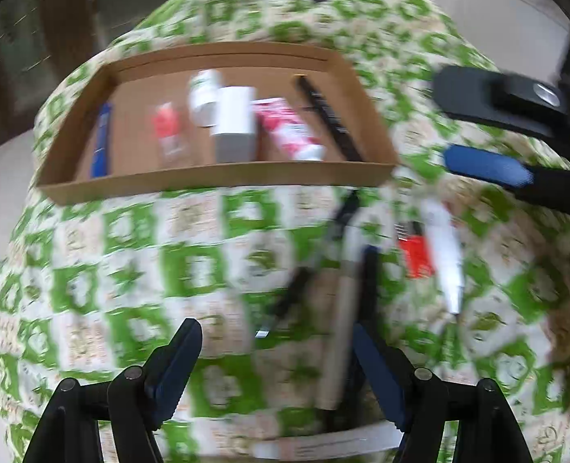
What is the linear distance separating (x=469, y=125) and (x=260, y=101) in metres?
0.217

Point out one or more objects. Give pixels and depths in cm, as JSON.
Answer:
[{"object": "pens", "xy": [343, 300], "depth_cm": 15.5}, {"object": "green-and-white cloth", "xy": [127, 260], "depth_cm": 14.6}]

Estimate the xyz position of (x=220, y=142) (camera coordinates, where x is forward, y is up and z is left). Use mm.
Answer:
(159, 62, 43)

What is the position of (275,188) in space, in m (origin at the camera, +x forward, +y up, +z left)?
(0.197, 0.034, 0.008)

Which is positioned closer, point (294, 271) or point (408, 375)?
point (408, 375)

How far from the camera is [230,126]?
0.516 feet

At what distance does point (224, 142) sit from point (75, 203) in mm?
142

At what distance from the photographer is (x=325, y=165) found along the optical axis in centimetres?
17.6

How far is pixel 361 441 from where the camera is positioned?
0.344ft

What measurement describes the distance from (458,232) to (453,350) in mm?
95

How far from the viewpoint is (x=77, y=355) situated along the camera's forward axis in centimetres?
10.5

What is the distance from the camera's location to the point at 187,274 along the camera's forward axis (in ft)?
0.498

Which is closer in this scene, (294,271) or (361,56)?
(294,271)

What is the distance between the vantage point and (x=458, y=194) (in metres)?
0.180

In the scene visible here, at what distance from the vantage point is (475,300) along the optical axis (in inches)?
5.49

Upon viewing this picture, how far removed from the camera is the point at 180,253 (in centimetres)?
15.7

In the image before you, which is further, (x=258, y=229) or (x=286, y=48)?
(x=286, y=48)

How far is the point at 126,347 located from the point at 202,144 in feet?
0.557
